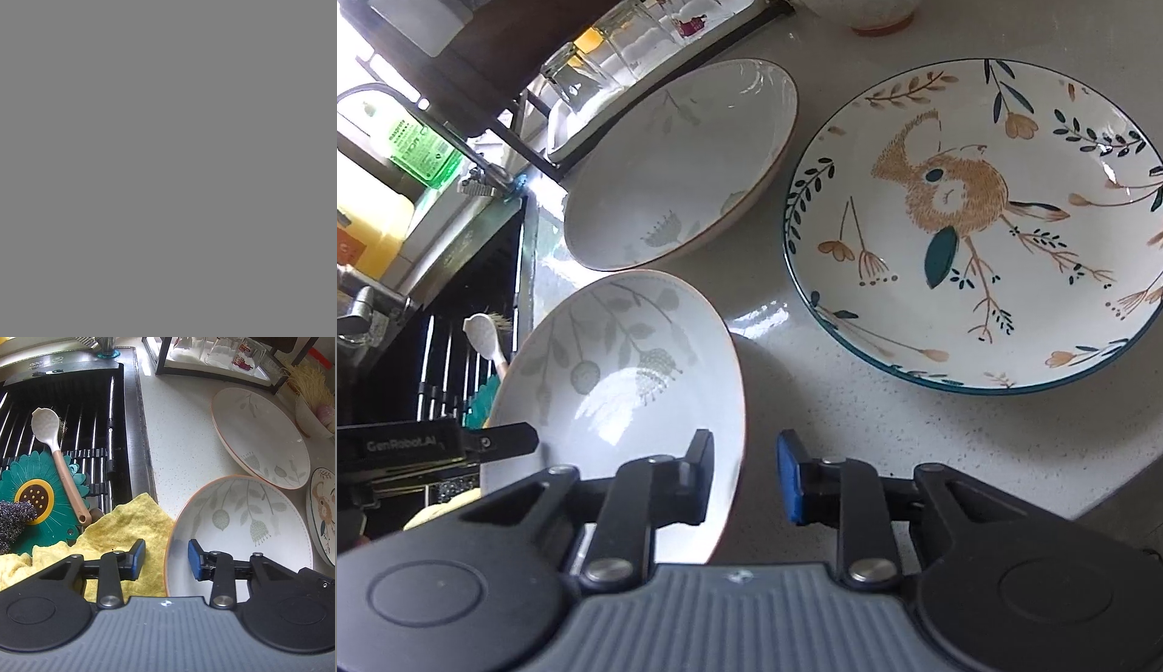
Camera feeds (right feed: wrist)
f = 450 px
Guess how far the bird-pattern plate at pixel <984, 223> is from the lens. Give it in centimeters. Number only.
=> 18.1
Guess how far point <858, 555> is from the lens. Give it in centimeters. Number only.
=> 5.9
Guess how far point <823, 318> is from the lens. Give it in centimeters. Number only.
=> 17.4
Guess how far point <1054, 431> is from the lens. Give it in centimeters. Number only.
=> 14.3
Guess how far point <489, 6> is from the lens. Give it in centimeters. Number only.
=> 30.0
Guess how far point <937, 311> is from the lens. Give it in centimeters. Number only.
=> 17.8
